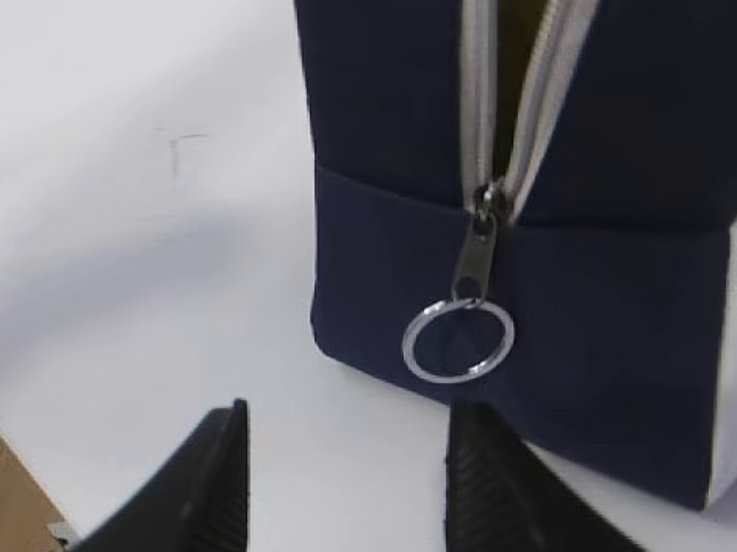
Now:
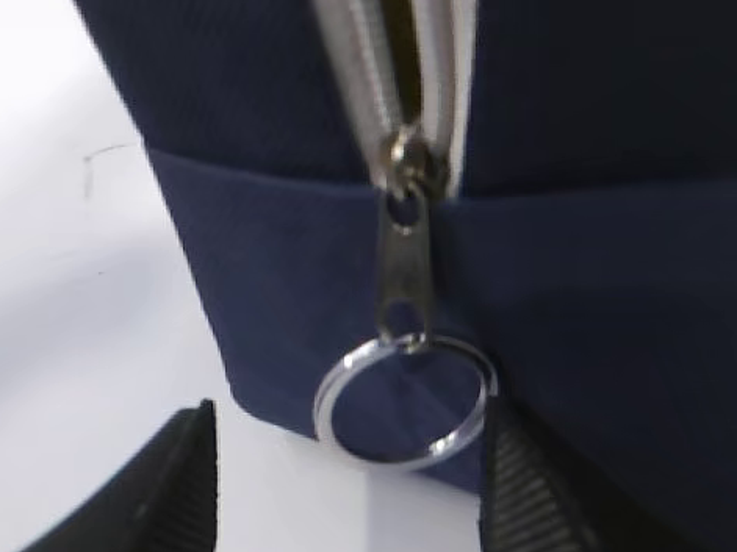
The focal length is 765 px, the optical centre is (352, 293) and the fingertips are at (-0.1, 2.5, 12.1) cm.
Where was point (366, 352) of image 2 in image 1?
[440, 306]
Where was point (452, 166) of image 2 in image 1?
[516, 206]
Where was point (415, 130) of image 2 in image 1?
[499, 183]
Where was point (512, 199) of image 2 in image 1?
[548, 228]
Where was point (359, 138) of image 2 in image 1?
[463, 182]
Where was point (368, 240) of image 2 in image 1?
[455, 241]
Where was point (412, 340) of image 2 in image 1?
[471, 301]
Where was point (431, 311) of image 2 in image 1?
[486, 287]
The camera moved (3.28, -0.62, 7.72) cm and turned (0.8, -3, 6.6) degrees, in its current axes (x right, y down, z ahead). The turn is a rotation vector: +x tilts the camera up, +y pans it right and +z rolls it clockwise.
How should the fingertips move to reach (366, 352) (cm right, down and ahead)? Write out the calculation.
Match in image 1: (440, 306)
Lens distortion: small
Corrected for the turn = (440, 306) rotated by (-0.8, 3, -6.6) degrees = (482, 304)
Disparity in x = 482 - 366 = 116 px
Pixels from centre = 482 - 352 = 130 px
Depth = (focal length * move right - pixels from centre * move ahead) / disparity = (765 * 3.28 - 130 * 7.72) / 116 = (2509.2 - 1003.6) / 116 = 1505.6 / 116 = 13.0 cm
Right of the camera = (x - centre x) * depth / focal length = (366 - 352) * 13.0 / 765 = 0.2 cm
Down from the camera = (y - centre y) * depth / focal length = (352 - 293) * 13.0 / 765 = 1.0 cm
From the fingertips = (right, down, depth) - fingertips = (0.2, 1.0, 13.0) - (-0.1, 2.5, 12.1) = (0.3, -1.5, 0.9) cm
Is that point where the fingertips would close? maybe
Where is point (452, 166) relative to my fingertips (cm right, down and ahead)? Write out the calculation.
Match in image 1: (516, 206)
Lens distortion: small
Corrected for the turn = (516, 206) rotated by (-0.8, 3, -6.6) degrees = (547, 195)
Disparity in x = 547 - 452 = 95 px
Pixels from centre = 547 - 352 = 195 px
Depth = (focal length * move right - pixels from centre * move ahead) / disparity = (765 * 3.28 - 195 * 7.72) / 95 = (2509.2 - 1505.4) / 95 = 1003.8 / 95 = 10.6 cm
Right of the camera = (x - centre x) * depth / focal length = (452 - 352) * 10.6 / 765 = 1.4 cm
Down from the camera = (y - centre y) * depth / focal length = (166 - 293) * 10.6 / 765 = -1.8 cm
From the fingertips = (right, down, depth) - fingertips = (1.4, -1.8, 10.6) - (-0.1, 2.5, 12.1) = (1.5, -4.3, -1.5) cm
Is that point where the fingertips would close? no
